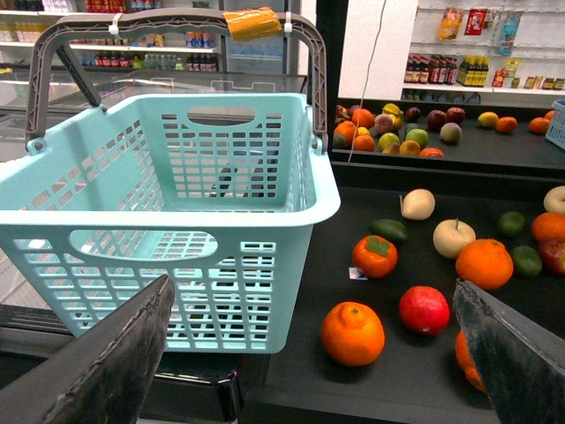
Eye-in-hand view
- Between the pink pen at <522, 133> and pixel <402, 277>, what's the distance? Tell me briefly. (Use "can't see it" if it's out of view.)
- can't see it
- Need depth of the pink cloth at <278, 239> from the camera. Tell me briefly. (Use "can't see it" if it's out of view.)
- can't see it
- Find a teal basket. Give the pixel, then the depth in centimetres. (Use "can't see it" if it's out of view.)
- <177, 177>, 56.8 centimetres
